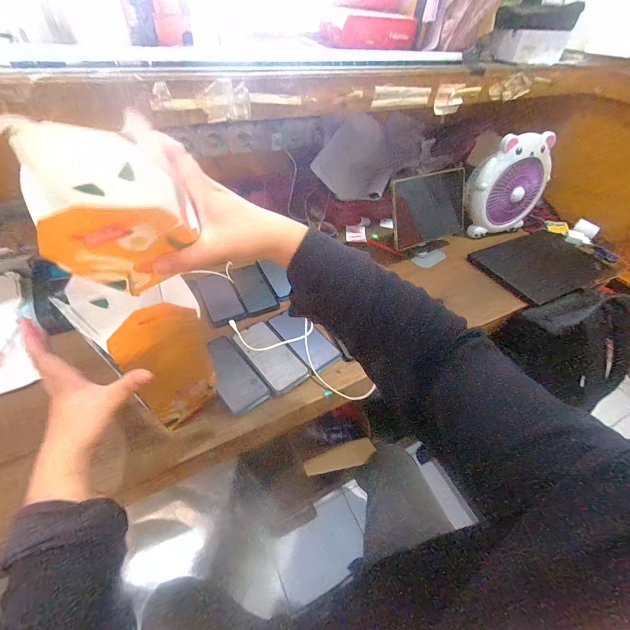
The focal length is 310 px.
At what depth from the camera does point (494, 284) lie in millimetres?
791

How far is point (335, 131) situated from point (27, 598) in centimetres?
96.0

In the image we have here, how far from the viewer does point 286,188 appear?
896 mm

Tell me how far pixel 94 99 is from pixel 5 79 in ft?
0.284

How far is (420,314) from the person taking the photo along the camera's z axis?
1.284ft

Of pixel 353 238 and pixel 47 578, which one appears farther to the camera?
pixel 353 238

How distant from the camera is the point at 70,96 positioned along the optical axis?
0.403 m

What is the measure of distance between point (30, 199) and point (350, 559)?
1.200 metres

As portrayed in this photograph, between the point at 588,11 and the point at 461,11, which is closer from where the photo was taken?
the point at 461,11

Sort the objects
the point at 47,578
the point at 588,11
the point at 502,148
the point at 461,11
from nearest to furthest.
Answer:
the point at 47,578 → the point at 461,11 → the point at 502,148 → the point at 588,11

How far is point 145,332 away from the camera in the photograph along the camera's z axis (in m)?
0.333

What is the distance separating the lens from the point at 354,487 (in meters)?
1.070

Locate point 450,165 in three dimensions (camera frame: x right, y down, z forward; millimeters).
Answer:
(360, -397, 821)

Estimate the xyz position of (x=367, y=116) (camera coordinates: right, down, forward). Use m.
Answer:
(0.136, -0.514, 0.800)

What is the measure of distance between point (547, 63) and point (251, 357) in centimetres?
101.3

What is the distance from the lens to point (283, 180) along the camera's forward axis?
2.918 ft

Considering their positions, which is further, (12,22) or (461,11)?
(461,11)

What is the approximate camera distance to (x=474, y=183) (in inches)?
32.85

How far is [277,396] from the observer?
1.744ft

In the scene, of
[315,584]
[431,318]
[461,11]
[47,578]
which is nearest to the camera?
[47,578]

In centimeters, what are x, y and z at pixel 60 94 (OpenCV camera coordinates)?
(-32.7, -28.3, 39.7)

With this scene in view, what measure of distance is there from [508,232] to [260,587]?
1262 millimetres

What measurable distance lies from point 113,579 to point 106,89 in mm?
570
